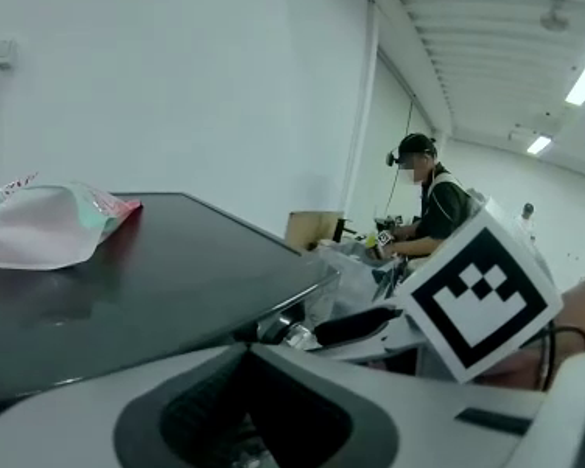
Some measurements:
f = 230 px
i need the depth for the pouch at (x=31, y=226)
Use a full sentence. Along the camera's viewing axis, the pouch at (x=31, y=226) is 12.9 centimeters out.
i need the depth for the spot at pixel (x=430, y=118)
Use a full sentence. Along the camera's viewing axis, the spot at pixel (x=430, y=118) is 351.5 centimeters out.
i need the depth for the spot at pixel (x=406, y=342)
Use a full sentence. Along the camera's viewing axis, the spot at pixel (x=406, y=342) is 12.4 centimeters out.
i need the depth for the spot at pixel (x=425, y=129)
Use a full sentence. Along the camera's viewing axis, the spot at pixel (x=425, y=129) is 358.8 centimeters out.
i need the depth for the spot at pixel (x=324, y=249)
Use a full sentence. Along the camera's viewing axis, the spot at pixel (x=324, y=249) is 148.3 centimeters out.
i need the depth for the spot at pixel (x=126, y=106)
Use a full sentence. Along the camera's viewing axis, the spot at pixel (x=126, y=106) is 58.2 centimeters out.
